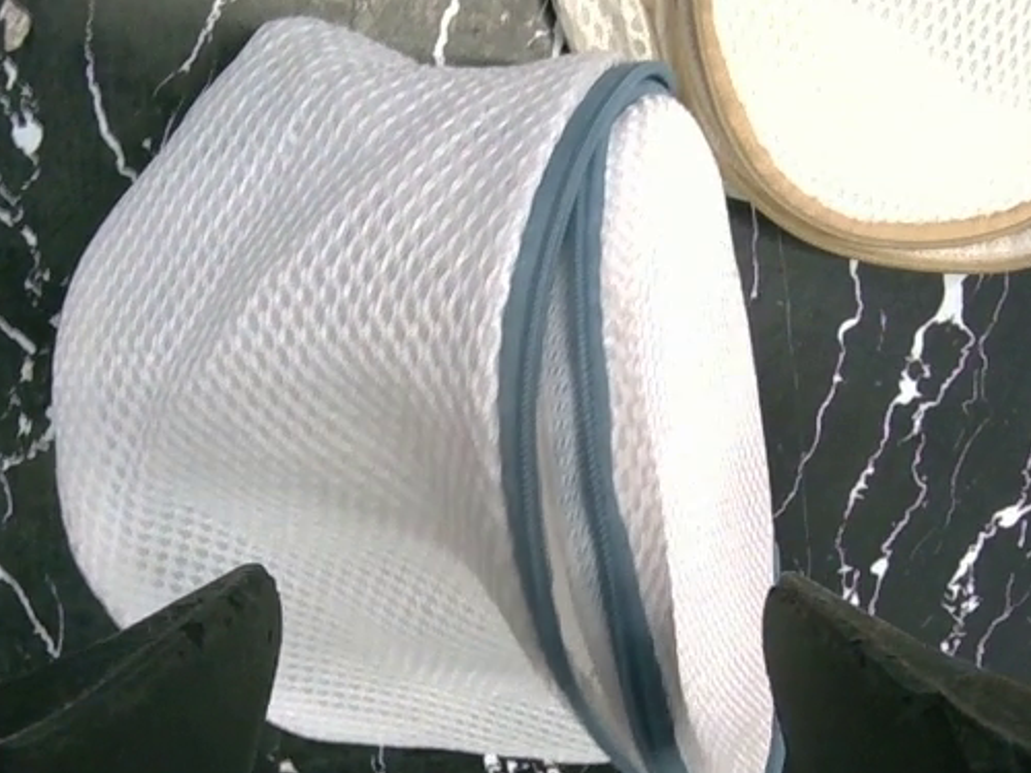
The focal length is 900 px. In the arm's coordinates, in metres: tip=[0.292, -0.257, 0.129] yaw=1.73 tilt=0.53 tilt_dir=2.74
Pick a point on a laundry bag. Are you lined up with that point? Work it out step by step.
Laundry bag: at (405, 365)
Where the gripper would land: (518, 588)
Offset right in the image ≈ -0.015 m
Offset up in the image ≈ 0.037 m
Image right, in the arm's axes = (cos(yaw), sin(yaw)) = (cos(1.73), sin(1.73)) = (-0.159, 0.987)
Image up, in the arm's axes = (-sin(yaw), cos(yaw)) = (-0.987, -0.159)
Move = offset right × image right + offset up × image up = -0.015 × (-0.159, 0.987) + 0.037 × (-0.987, -0.159) = (-0.034, -0.021) m
Target = tip + move = (0.292, -0.257) + (-0.034, -0.021) = (0.258, -0.278) m
Length of the move = √((-0.034)² + (-0.021)²) = 0.040 m
Lined up (within 0.02 m)? 0.040 ≥ 0.02, so no
